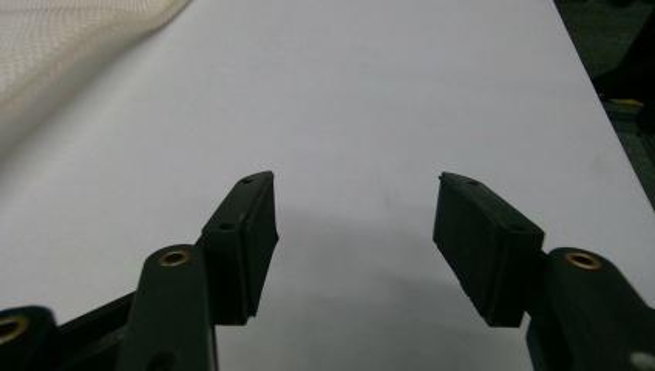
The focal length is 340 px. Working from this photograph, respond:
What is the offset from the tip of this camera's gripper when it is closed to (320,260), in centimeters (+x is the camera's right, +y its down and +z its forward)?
(-1.1, 2.2, 1.5)

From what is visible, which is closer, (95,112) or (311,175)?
(311,175)

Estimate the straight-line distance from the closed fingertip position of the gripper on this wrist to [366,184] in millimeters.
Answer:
39

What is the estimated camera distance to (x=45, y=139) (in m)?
0.178

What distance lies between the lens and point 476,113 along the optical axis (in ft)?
0.572

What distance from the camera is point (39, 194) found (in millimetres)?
156

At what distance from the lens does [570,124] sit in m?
0.166

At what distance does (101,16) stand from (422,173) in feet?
0.762

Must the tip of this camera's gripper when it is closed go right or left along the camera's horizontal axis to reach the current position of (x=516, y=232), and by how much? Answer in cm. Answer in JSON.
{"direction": "right", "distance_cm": 3.0}

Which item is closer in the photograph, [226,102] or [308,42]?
[226,102]

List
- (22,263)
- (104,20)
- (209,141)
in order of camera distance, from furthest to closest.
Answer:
(104,20), (209,141), (22,263)

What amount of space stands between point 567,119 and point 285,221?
14.9 centimetres

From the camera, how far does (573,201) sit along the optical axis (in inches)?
5.42

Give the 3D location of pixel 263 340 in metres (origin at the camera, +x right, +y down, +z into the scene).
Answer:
(-0.021, 0.052, 0.111)

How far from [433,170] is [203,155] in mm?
111

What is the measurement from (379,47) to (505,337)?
0.179 metres

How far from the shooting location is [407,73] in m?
0.199

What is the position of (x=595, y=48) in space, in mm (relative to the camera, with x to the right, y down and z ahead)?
(1050, -533, 1303)

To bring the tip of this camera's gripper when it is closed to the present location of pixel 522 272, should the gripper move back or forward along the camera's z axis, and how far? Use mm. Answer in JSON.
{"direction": "back", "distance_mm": 42}

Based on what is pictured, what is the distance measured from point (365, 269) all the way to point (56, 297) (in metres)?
0.115

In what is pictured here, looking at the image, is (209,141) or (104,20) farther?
(104,20)

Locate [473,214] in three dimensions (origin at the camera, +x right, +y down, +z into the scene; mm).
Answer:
(35, 7, 81)

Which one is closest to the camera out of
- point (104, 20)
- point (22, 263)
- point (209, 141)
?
point (22, 263)

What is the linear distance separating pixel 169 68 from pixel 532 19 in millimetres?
248

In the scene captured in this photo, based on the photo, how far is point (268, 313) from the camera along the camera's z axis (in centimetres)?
11.7

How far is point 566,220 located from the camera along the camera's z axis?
133 millimetres

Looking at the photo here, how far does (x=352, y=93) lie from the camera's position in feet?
0.621
